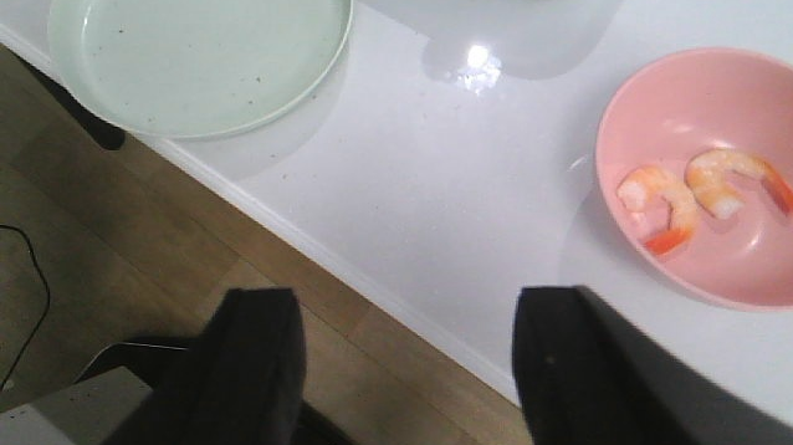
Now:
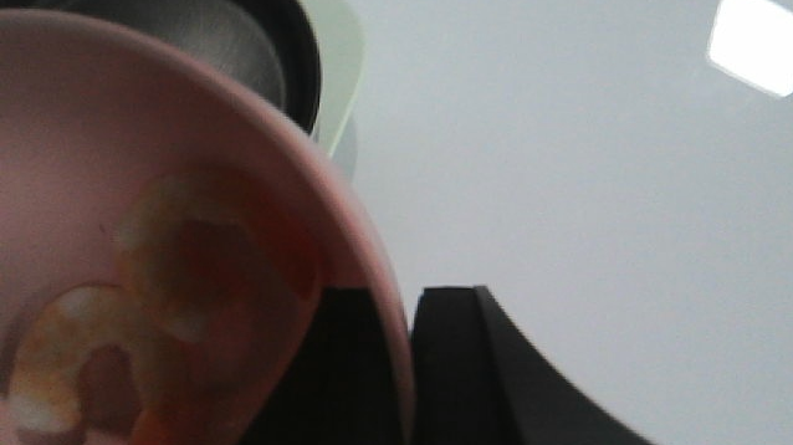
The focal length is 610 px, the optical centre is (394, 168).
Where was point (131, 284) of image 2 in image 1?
out of view
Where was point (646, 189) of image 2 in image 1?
out of view
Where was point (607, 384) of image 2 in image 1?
out of view
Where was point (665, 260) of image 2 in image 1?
out of view
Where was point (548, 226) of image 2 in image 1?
out of view
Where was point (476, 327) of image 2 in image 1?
on the gripper
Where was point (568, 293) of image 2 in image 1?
out of view
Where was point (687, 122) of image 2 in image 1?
out of view
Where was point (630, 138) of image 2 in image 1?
out of view
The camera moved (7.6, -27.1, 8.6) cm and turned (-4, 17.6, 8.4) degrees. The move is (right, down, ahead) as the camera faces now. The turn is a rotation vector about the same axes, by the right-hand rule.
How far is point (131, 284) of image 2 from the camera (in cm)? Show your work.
Match in image 1: out of view, so can't triangulate
Depth by eye ≈ 17.8 cm
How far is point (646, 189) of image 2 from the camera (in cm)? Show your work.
Match in image 1: out of view, so can't triangulate
Depth by eye ≈ 42.9 cm
